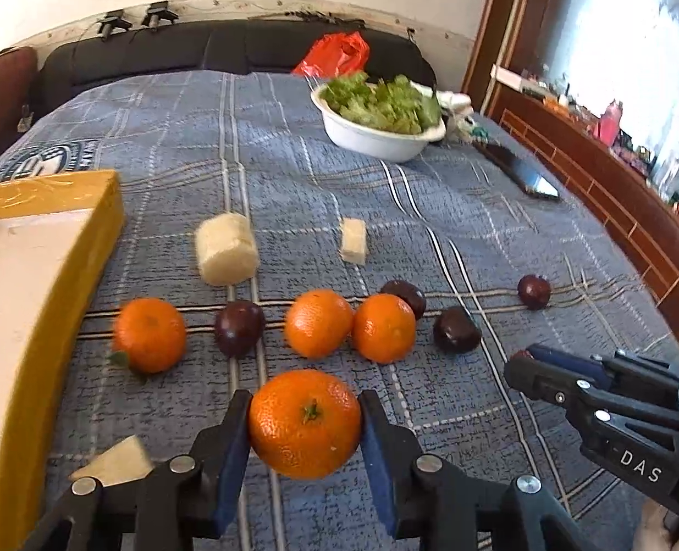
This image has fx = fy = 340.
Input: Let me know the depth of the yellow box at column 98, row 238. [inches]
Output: ~6.6 inches
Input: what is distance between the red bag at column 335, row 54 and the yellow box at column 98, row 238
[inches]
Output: ~41.2 inches
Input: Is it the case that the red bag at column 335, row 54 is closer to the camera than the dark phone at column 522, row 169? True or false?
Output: false
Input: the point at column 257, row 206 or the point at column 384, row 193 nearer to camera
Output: the point at column 257, row 206
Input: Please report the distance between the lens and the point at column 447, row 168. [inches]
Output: ~15.2 inches
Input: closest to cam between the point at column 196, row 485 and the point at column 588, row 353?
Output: the point at column 196, row 485
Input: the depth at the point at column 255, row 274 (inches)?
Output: ~8.1 inches
